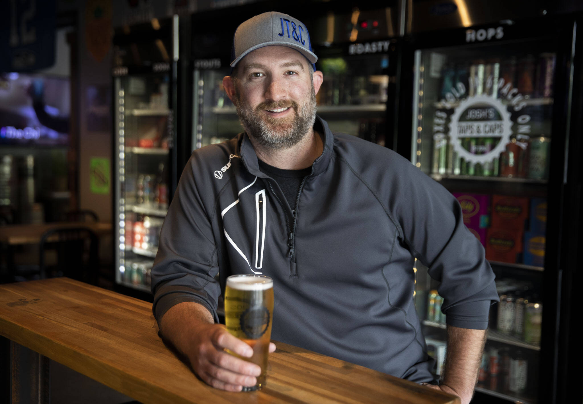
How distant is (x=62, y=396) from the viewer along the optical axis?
2.25 meters

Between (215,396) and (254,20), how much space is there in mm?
1108

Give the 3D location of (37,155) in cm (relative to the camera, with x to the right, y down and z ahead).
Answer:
(-409, -74, 869)

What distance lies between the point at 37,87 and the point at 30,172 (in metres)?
1.38

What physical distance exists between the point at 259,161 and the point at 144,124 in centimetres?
351

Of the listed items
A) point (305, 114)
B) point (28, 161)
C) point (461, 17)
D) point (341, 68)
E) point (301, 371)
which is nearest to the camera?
point (301, 371)

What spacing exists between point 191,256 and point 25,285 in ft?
2.39

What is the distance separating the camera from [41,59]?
5387 millimetres

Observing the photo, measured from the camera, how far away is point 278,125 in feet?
5.48

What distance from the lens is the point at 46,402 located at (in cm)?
174

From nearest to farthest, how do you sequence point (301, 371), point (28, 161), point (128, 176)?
point (301, 371)
point (128, 176)
point (28, 161)

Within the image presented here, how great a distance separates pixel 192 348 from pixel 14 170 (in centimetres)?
817

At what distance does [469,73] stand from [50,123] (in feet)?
24.7

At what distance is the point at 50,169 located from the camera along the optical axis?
8812mm

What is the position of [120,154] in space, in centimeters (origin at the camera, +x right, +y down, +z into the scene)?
(-151, -42, 477)

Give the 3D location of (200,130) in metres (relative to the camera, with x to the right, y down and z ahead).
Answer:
(-0.70, -0.55, 4.14)

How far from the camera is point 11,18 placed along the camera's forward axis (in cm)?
570

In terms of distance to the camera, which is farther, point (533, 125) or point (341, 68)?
point (341, 68)

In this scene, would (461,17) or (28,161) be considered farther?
(28,161)

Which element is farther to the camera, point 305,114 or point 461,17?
point 461,17

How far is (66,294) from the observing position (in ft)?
5.83

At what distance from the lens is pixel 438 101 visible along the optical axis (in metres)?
3.11

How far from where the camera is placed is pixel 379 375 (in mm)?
1117
